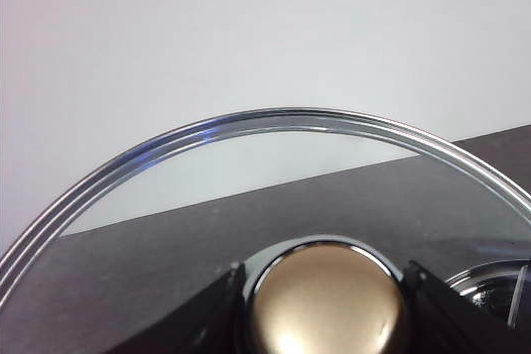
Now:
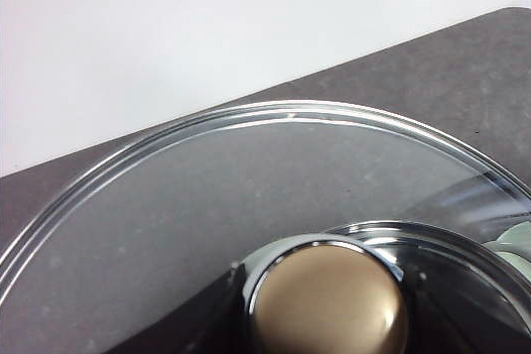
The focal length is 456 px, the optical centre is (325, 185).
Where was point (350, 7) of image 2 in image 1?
out of view
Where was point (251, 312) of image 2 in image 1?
moved
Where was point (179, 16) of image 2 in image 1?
[379, 80]
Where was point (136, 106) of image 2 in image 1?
[333, 149]
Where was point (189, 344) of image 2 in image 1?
on the gripper
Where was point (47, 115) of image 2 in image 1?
[270, 149]
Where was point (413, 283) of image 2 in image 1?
on the gripper
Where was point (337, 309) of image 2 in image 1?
moved
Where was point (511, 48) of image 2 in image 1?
out of view
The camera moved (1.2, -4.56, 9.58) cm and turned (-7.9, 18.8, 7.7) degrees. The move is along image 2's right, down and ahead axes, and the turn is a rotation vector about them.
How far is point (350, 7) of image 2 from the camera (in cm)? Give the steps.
Match in image 1: out of view, so can't triangulate
Depth ≈ 78.8 cm
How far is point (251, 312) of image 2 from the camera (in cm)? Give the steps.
Match in image 1: it moved, so can't triangulate
Depth ≈ 10.9 cm
